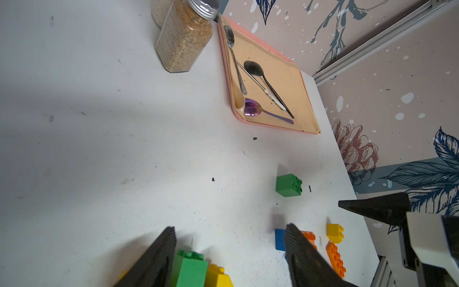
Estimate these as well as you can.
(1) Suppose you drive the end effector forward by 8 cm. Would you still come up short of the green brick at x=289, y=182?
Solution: Yes
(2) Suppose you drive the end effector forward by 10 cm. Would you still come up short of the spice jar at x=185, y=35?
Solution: Yes
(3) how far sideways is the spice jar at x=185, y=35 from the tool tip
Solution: 5.6 cm left
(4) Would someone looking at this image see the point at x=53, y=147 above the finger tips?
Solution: Yes
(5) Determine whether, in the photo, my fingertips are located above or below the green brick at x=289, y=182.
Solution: Below
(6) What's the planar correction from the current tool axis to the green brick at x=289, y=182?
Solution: 12.2 cm right / 12.9 cm down
